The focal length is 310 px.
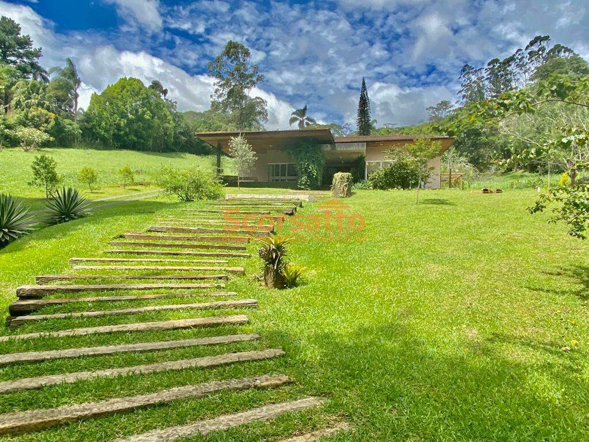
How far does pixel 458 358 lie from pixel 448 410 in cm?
92

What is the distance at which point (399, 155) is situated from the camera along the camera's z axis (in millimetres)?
20984

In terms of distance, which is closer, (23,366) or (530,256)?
(23,366)

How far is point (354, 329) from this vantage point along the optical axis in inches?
153

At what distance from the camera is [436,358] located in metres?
3.26

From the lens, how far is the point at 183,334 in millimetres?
3615

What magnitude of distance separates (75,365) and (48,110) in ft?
164

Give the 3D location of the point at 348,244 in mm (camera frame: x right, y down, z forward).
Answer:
(1455, 639, 8211)

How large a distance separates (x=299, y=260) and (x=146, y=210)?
26.3ft

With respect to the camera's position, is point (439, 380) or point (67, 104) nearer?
point (439, 380)

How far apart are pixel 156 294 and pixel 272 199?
10761mm

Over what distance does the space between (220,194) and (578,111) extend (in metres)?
27.5

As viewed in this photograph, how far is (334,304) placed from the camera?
4.70m

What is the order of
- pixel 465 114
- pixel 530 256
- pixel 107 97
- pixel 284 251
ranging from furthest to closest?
pixel 107 97, pixel 530 256, pixel 284 251, pixel 465 114

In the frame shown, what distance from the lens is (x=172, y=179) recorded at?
1537 cm

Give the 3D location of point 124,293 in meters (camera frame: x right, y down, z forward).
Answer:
(-2.65, 1.13, 4.78)

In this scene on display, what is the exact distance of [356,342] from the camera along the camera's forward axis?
11.7 ft

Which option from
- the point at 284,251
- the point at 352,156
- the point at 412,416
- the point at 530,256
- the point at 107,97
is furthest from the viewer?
the point at 107,97

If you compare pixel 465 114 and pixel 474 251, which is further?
pixel 474 251

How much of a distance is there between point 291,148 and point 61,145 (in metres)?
34.3

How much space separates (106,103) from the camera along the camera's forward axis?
152 feet

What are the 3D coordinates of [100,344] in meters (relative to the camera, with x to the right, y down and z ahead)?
(-2.08, 1.33, 3.30)

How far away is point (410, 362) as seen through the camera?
3.16 metres
